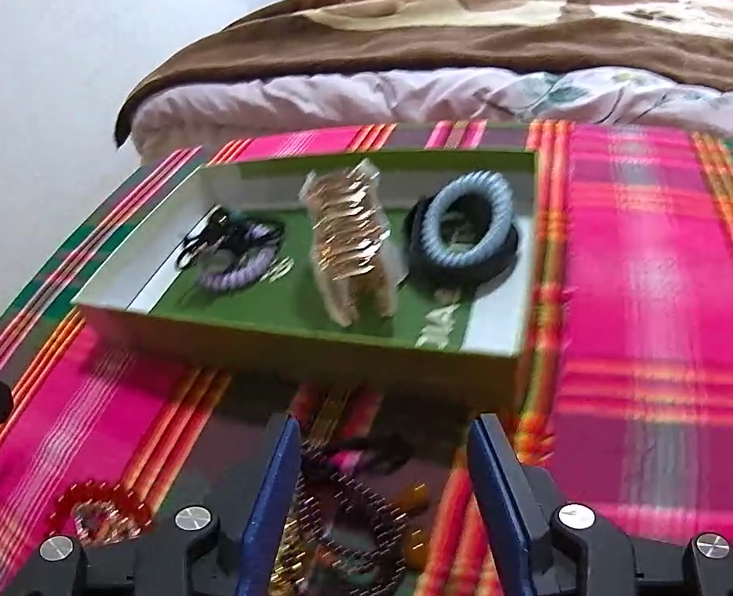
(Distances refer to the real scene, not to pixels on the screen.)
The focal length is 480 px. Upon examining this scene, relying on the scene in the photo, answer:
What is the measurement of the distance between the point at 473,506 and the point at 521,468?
0.235 feet

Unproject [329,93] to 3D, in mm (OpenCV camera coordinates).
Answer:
(-56, -300, 649)

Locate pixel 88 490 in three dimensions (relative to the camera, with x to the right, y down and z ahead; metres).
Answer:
(-0.130, 0.088, 0.180)

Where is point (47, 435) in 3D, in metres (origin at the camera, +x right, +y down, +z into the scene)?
(-0.183, 0.077, 0.217)

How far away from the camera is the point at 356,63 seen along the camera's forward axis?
0.67 meters

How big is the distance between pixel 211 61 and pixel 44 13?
33.61 inches

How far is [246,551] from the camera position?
0.228ft

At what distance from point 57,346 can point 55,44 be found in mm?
1372

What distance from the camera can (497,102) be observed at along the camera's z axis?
54.0 cm

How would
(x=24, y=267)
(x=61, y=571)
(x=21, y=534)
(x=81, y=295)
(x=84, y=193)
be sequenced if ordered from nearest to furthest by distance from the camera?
(x=61, y=571) → (x=21, y=534) → (x=81, y=295) → (x=24, y=267) → (x=84, y=193)

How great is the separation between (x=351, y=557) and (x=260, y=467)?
0.258ft

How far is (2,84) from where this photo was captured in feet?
3.14

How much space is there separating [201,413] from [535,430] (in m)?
0.15

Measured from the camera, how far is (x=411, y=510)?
154 millimetres

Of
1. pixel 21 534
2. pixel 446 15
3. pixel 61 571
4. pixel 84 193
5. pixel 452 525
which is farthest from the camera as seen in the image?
pixel 84 193

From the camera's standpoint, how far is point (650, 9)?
797mm

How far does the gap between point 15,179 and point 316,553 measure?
1444 millimetres

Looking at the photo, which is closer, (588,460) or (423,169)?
(588,460)

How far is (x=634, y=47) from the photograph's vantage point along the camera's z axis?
59.8 cm

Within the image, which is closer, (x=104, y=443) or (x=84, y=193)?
(x=104, y=443)

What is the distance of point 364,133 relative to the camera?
0.38 m

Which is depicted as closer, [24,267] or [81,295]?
[81,295]

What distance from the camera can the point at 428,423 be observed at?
180 mm
